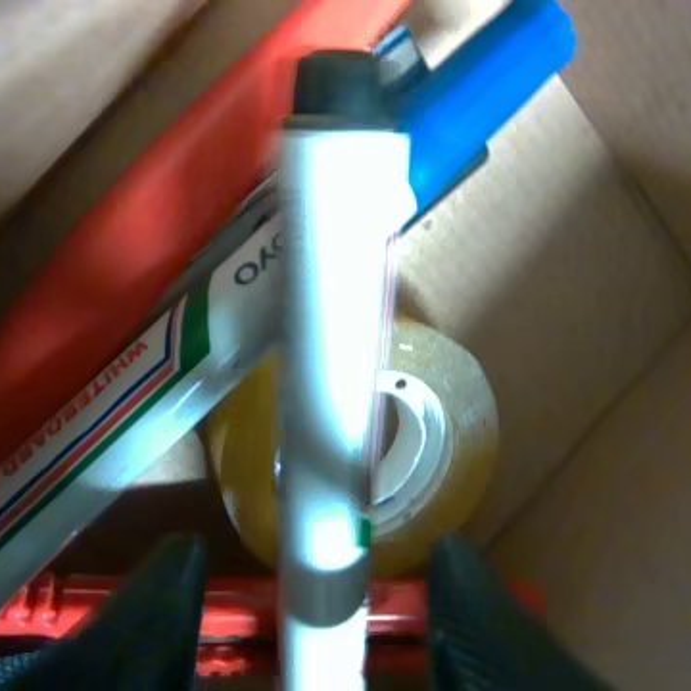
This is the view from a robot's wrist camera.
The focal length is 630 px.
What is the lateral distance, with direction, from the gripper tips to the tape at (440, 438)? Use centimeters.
Around 2.7 centimeters to the right.
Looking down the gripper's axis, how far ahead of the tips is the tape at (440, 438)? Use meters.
Still 0.031 meters.
